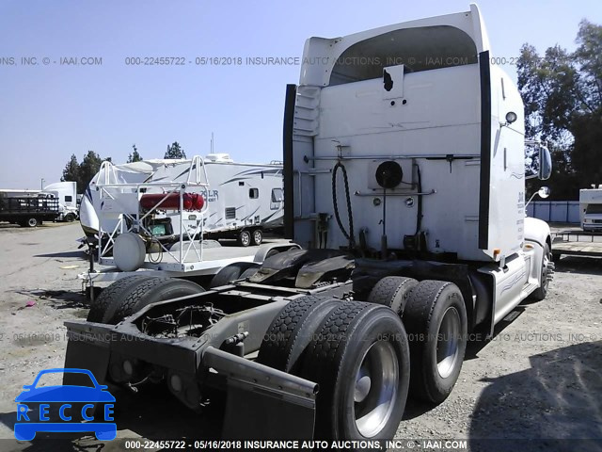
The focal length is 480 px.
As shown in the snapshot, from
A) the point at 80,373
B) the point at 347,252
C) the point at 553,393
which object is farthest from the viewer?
the point at 347,252

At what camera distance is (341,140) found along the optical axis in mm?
6527

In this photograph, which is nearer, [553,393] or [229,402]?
[229,402]

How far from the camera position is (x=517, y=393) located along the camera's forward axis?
15.3ft

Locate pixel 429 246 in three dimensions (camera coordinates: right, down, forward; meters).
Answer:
(1.59, 0.25, 5.99)

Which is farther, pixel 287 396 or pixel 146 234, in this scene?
pixel 146 234

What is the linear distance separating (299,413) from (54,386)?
3177 mm

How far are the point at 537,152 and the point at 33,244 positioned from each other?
22415 mm

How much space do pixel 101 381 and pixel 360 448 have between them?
193 cm

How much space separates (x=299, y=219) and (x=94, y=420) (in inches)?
146

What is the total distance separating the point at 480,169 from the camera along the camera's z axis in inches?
215

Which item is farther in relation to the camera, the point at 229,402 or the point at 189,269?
the point at 189,269

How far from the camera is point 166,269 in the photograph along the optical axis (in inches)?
342

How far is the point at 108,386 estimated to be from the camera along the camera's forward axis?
11.7 feet

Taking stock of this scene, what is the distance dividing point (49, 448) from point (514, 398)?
400 cm

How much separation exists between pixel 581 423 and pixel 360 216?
3384mm

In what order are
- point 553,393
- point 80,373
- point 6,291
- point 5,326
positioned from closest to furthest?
point 80,373
point 553,393
point 5,326
point 6,291

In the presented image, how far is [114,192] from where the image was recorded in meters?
10.3

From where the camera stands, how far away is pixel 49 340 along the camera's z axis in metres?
6.48

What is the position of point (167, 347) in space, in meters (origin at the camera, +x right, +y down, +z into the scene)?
(-0.85, 0.77, 3.08)

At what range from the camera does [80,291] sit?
33.2 ft

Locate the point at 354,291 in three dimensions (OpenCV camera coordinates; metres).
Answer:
(0.53, 0.65, 4.84)

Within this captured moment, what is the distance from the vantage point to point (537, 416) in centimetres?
416
